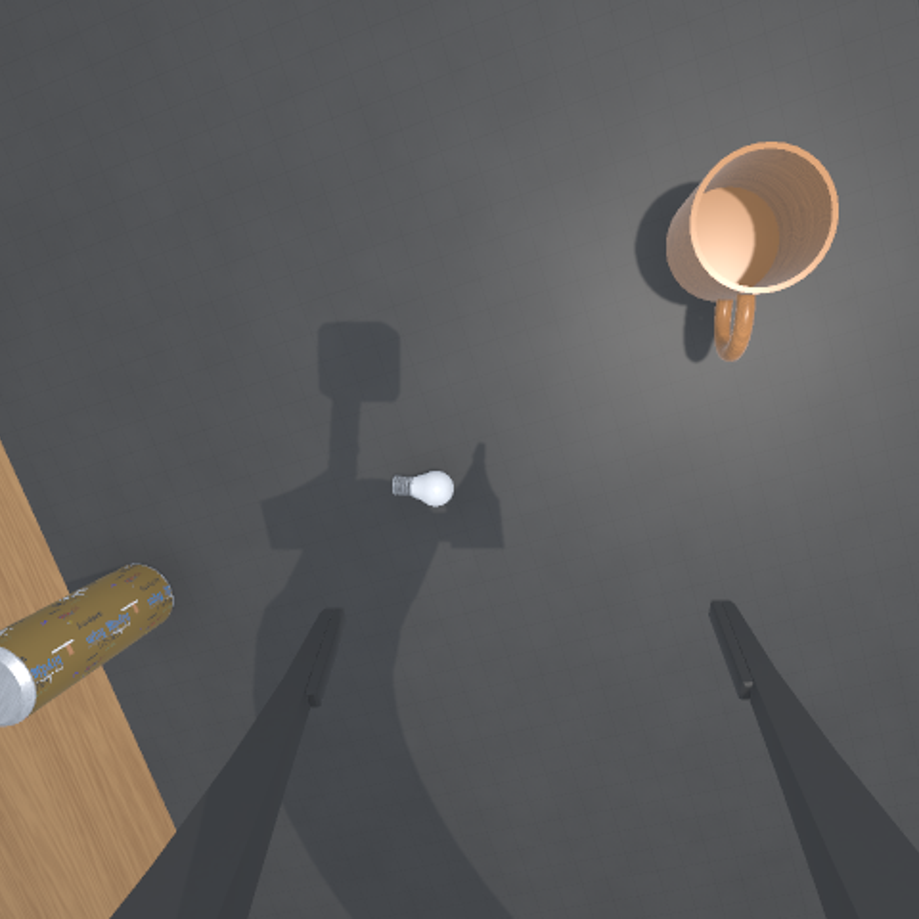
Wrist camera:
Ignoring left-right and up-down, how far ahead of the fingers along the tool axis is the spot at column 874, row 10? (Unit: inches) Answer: 14.2 inches from the fingertips.
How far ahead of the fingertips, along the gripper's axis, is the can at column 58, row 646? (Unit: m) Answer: Around 0.178 meters to go.
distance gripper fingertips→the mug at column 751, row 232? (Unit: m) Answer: The mug at column 751, row 232 is 0.353 meters away.
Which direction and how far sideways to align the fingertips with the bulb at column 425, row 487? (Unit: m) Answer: Just about 0.063 meters left.
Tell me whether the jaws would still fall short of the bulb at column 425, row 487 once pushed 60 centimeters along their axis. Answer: Nope
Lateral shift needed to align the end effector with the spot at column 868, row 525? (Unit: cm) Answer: Something like 24.0 centimeters right.
